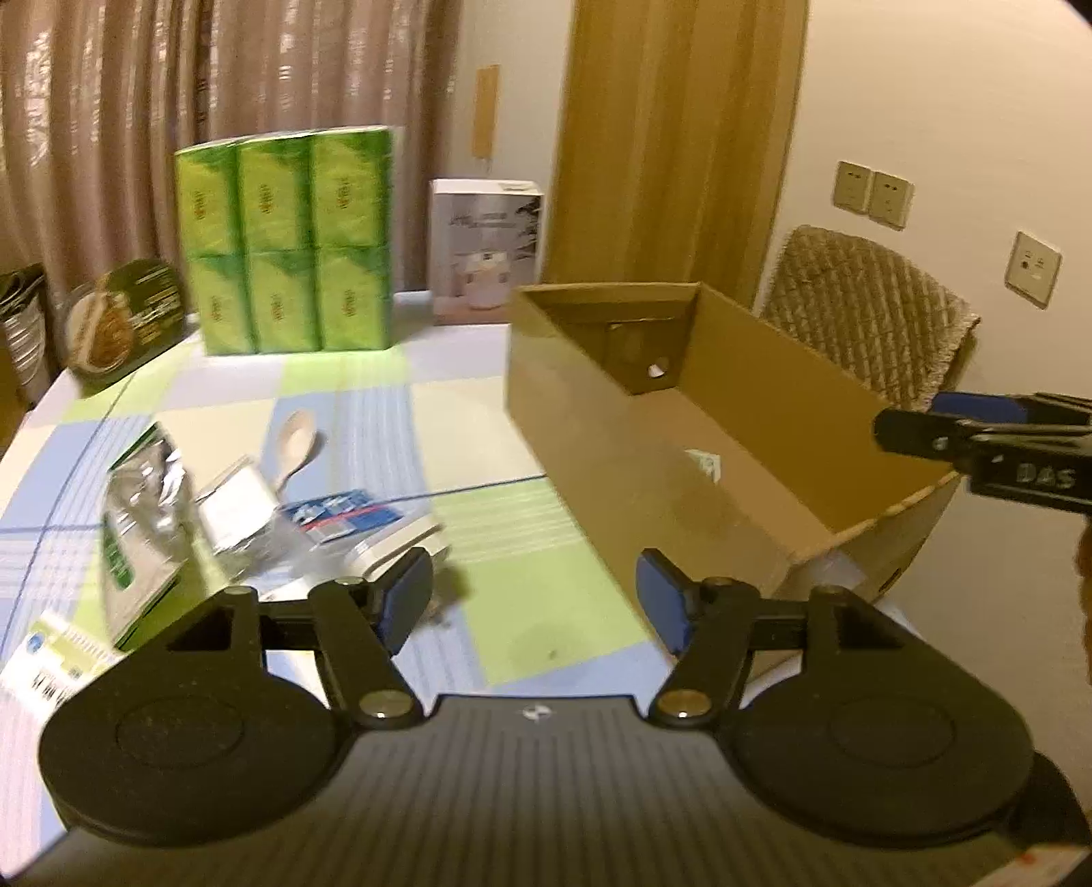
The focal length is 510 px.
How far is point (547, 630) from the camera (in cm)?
30.3
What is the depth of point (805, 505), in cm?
41.7
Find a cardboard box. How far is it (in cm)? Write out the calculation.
Position in the image: (483, 229)
Edges: (429, 249), (537, 253)
Apparent size = √((537 − 429)² + (253 − 249)²) = 108 px
Actual size ≈ 13.7 cm
Distance = focal length × actual size / apparent size = 510 × 13.7 / 108 = 64.7 cm
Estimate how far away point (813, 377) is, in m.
0.390
